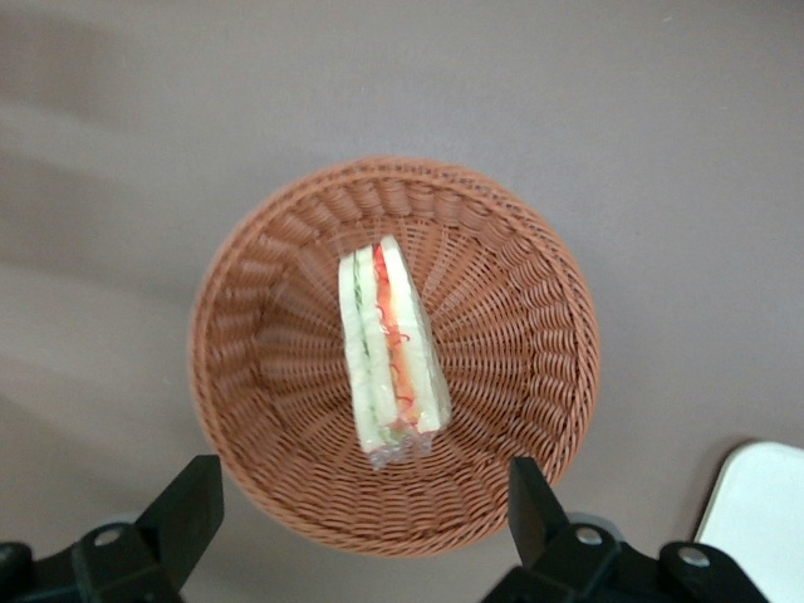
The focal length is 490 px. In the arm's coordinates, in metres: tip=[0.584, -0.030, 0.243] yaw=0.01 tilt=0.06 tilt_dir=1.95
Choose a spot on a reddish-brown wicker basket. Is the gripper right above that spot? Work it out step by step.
Reddish-brown wicker basket: at (500, 285)
Going straight down, the gripper lands at: (388, 372)
Offset right in the picture ≈ 0.082 m
Offset up in the picture ≈ 0.045 m
Picture right, in the arm's axes = (cos(yaw), sin(yaw)) = (cos(0.01), sin(0.01)) = (1.000, 0.010)
Picture up, in the arm's axes = (-sin(yaw), cos(yaw)) = (-0.010, 1.000)
Move = offset right · picture right + offset up · picture up = 0.082 · (1.000, 0.010) + 0.045 · (-0.010, 1.000) = (0.082, 0.046) m
New position = tip + move = (0.584, -0.030) + (0.082, 0.046) = (0.666, 0.016) m
Distance to move = √(0.082² + 0.046²) = 0.094 m
Lined up (within 0.02 m)? 0.094 ≥ 0.02, so no
